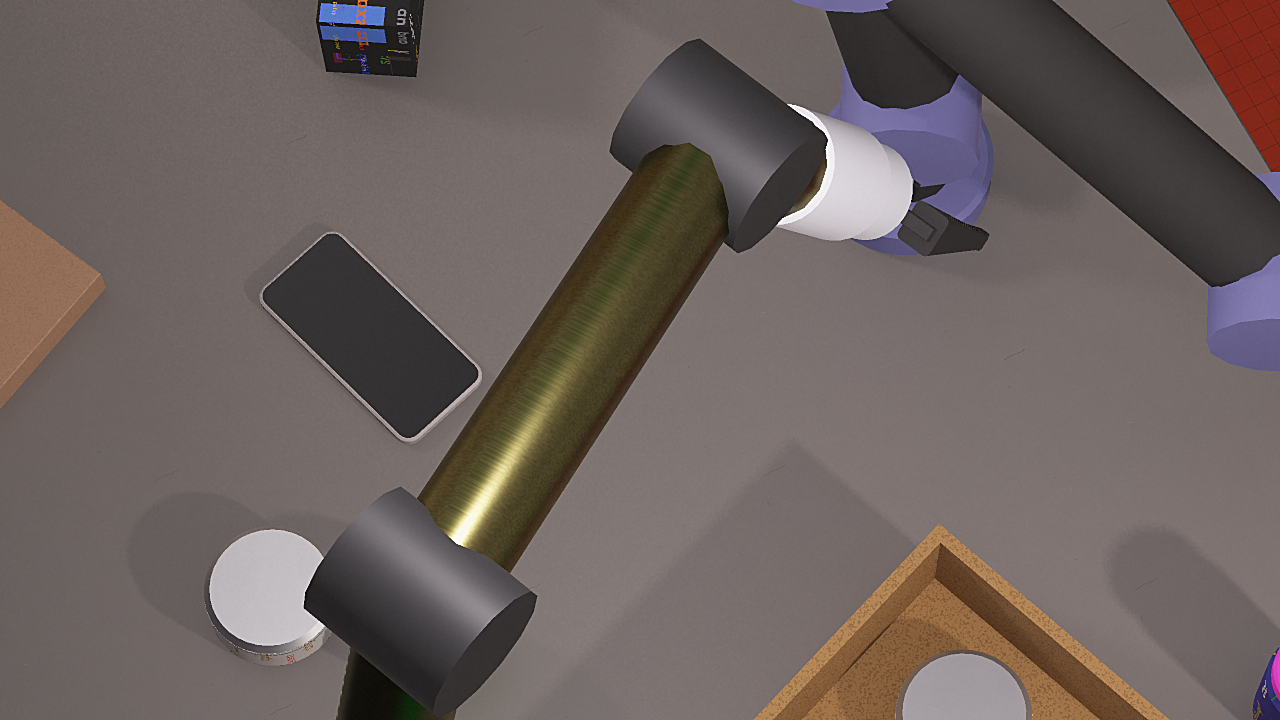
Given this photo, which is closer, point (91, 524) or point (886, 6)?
point (886, 6)

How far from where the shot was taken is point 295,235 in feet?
9.256

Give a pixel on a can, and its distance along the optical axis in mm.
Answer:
(265,595), 2696 mm

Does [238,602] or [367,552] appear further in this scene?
[238,602]

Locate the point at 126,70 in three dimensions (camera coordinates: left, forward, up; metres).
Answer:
(0.344, 2.866, 0.194)

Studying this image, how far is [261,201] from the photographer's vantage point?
2.830 meters

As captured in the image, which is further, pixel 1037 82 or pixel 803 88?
pixel 803 88

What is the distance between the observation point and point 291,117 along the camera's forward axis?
2.852 meters

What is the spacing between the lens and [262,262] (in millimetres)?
2815

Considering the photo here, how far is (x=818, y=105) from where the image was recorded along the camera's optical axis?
284.8cm

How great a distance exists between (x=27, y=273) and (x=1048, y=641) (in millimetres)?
706

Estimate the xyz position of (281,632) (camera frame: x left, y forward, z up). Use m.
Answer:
(0.225, 2.687, -0.171)

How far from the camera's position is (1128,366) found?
2.778 metres

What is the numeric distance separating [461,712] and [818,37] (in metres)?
0.523

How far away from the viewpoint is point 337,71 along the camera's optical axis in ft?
9.385

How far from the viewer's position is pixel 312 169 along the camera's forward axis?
2.838m

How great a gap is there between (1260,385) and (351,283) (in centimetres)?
59.6

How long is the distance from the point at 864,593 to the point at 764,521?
0.262 ft
